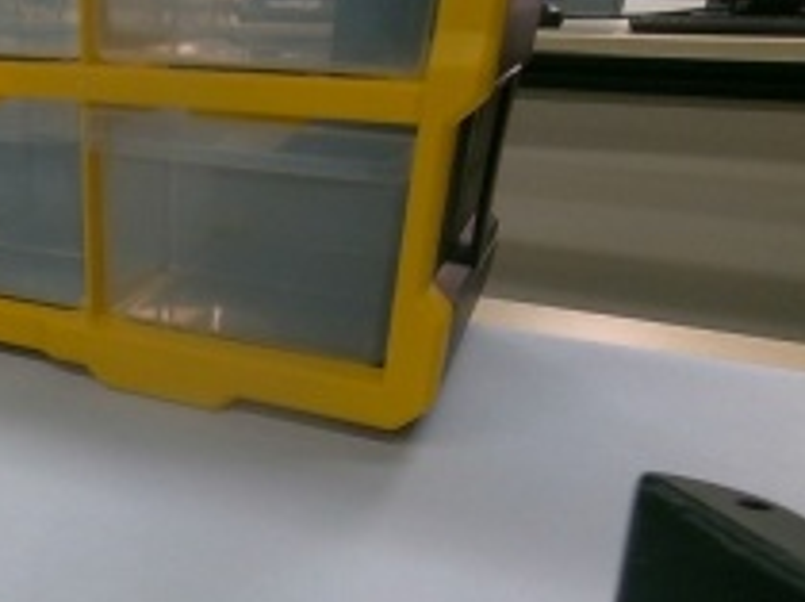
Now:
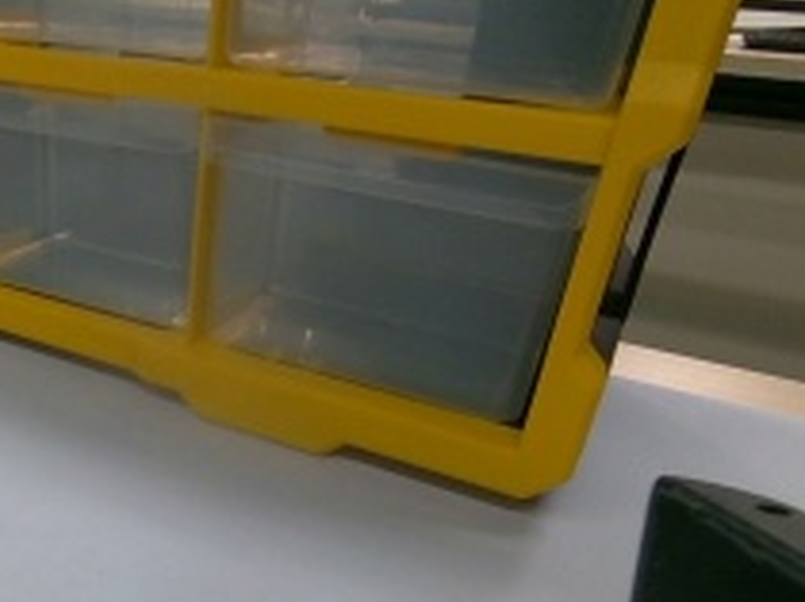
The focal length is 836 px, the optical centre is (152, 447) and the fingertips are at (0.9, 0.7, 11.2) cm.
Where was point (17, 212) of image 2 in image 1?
out of view
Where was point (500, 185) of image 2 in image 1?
[340, 150]
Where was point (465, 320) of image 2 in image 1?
[331, 276]
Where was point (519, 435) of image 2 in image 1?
[382, 373]
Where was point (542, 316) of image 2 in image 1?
[390, 264]
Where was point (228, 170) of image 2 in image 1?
[109, 157]
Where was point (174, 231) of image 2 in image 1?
[71, 219]
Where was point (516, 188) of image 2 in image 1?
[353, 151]
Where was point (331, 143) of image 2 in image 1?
[196, 125]
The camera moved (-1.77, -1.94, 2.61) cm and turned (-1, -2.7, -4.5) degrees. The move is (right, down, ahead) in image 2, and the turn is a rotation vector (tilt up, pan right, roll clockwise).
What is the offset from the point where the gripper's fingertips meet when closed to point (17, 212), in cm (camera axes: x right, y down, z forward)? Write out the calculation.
Same point in image 1: out of view, so can't triangulate
Depth ~ 33.6 cm
Right of the camera = (x - centre x) * depth / focal length = (17 - 152) * 33.6 / 836 = -5.4 cm
Down from the camera = (y - centre y) * depth / focal length = (212 - 447) * 33.6 / 836 = -9.4 cm
From the fingertips = (right, down, depth) - fingertips = (-5.4, -9.4, 33.6) - (0.9, 0.7, 11.2) = (-6.3, -10.1, 22.4) cm
Is that point where the fingertips would close? no
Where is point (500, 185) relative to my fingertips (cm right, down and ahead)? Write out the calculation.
Same point in image 1: (340, 150)
Lens distortion: small
With the camera's turn undone = (340, 150) rotated by (1, 2.7, 4.5) degrees = (407, 147)
Shift in x = 407 - 500 = -93 px
Pixels from centre = 407 - 152 = 255 px
Depth = (focal length * move right - pixels from centre * move ahead) / shift = (836 * (-1.77) - 255 * 2.61) / (-93) = (-1479.72 - 665.55) / (-93) = -2145.27 / (-93) = 23.1 cm
Right of the camera = (x - centre x) * depth / focal length = (500 - 152) * 23.1 / 836 = 9.6 cm
Down from the camera = (y - centre y) * depth / focal length = (185 - 447) * 23.1 / 836 = -7.2 cm
From the fingertips = (right, down, depth) - fingertips = (9.6, -7.2, 23.1) - (0.9, 0.7, 11.2) = (8.7, -7.9, 11.9) cm
Is that point where the fingertips would close? no
